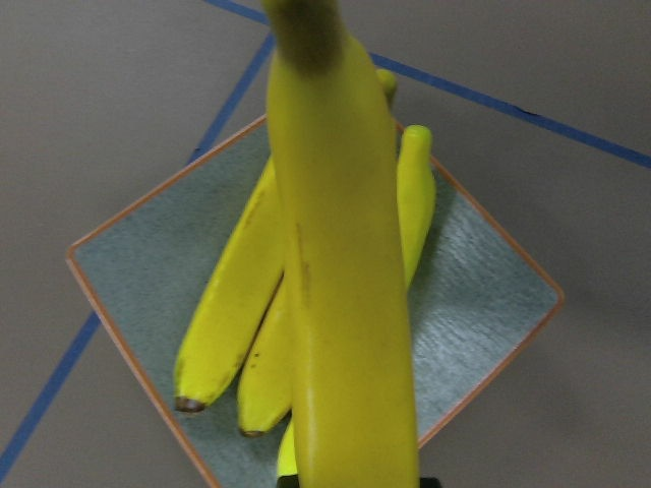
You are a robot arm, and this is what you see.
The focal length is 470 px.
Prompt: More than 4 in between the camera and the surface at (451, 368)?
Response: Yes.

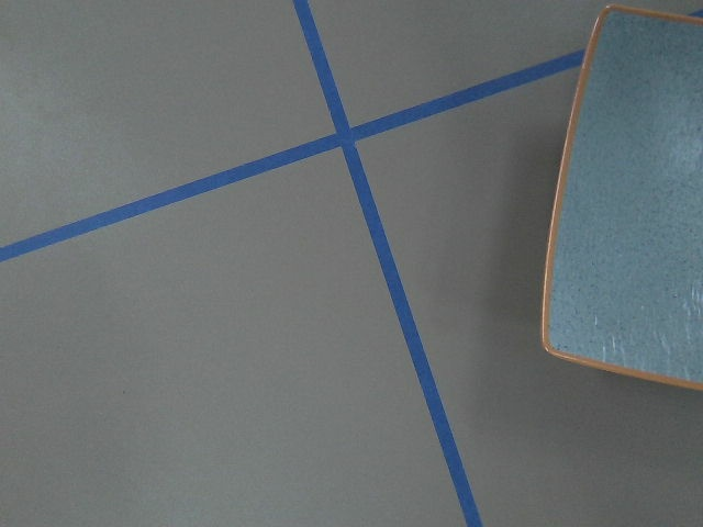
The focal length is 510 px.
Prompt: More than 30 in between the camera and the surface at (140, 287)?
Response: No.

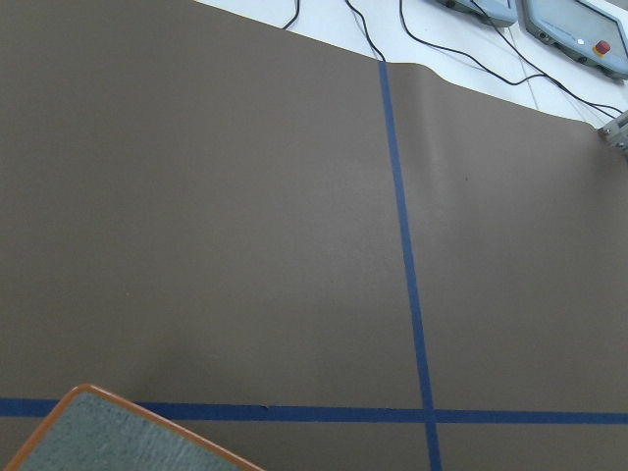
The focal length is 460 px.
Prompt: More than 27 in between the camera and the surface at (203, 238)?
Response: No.

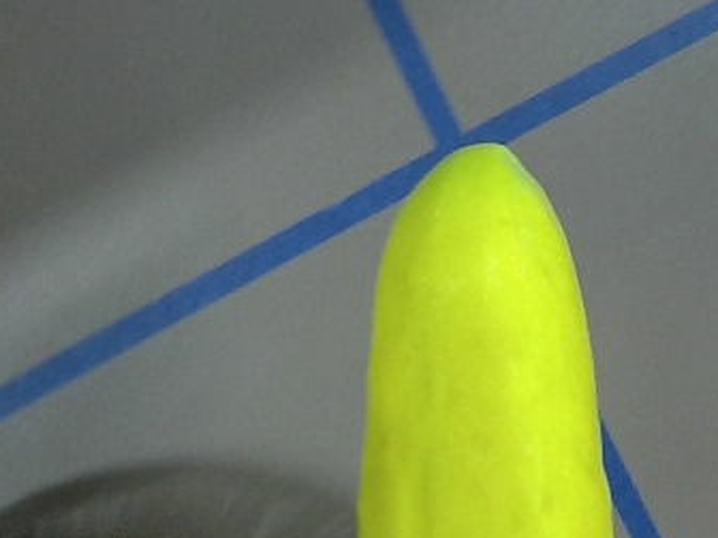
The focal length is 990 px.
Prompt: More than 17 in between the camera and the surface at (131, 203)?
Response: No.

